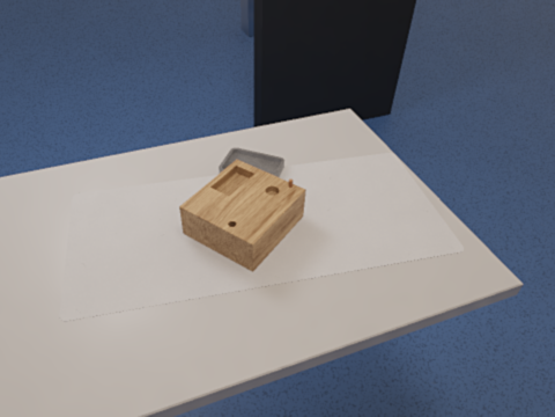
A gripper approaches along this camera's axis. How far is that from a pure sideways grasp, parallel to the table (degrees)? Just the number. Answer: 43
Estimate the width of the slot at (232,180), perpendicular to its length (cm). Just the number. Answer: 3.9
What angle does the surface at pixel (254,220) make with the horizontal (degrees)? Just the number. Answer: 0
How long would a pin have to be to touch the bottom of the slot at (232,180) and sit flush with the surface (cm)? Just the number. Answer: 1.6
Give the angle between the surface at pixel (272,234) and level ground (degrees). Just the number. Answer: 89
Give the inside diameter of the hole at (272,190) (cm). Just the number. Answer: 2.3
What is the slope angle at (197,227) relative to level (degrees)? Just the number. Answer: 90
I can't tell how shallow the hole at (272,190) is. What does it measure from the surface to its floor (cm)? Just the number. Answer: 1.1
